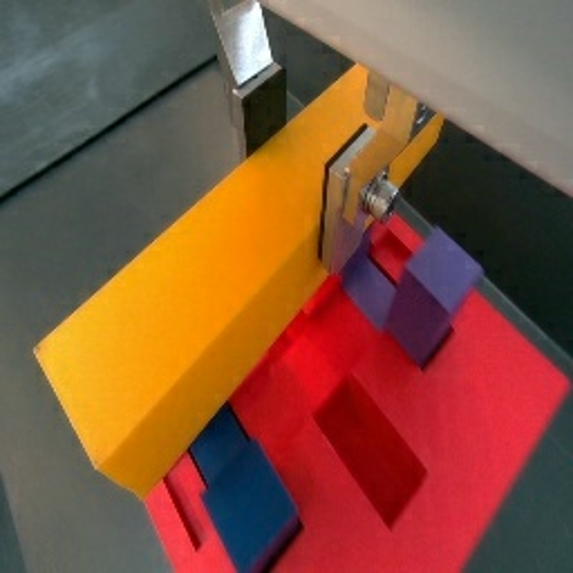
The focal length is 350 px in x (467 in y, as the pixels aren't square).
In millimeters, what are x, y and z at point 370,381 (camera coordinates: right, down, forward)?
(57, 45, 220)

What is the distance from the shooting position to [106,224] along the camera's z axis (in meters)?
0.352

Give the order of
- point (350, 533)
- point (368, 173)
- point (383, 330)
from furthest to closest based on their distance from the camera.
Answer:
point (383, 330) > point (350, 533) > point (368, 173)

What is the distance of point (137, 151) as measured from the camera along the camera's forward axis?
39.2cm

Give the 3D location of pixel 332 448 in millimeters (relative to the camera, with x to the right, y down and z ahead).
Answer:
(31, 71, 204)

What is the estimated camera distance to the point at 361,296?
0.255m

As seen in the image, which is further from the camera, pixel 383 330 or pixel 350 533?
pixel 383 330

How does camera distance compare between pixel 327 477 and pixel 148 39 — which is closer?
pixel 327 477

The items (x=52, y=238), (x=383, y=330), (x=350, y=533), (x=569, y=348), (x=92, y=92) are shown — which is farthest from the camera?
(x=92, y=92)

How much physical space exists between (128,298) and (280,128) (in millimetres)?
79

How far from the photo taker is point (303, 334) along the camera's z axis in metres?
0.246

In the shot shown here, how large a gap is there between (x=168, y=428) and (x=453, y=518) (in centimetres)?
16.3

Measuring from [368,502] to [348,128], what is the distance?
148 millimetres

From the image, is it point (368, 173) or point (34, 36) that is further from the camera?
point (34, 36)

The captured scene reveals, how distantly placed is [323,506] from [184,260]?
5.42 inches

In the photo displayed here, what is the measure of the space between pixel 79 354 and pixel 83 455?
0.677ft

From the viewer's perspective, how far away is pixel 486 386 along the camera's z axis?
8.46 inches

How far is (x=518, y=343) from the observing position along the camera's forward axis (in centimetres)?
22.5

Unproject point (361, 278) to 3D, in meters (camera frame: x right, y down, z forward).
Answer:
(0.061, -0.004, 0.261)

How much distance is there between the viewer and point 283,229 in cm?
12.0

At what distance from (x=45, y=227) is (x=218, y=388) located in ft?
1.080

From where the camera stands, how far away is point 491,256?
0.969ft

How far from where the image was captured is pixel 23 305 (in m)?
0.317
